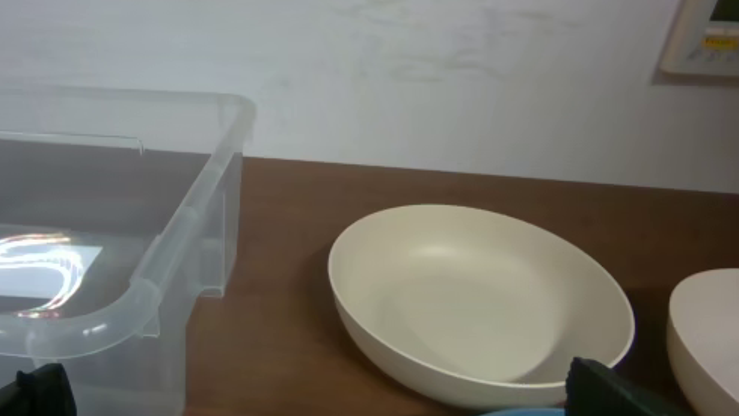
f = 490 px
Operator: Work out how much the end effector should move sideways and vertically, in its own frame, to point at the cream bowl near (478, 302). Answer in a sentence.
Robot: The gripper should go 0.134 m to the right and 0.156 m down.
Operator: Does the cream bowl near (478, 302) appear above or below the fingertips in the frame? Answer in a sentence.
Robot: The cream bowl near (478, 302) appears above the fingertips in the frame.
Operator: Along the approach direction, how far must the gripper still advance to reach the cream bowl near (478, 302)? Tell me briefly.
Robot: 0.252 m.
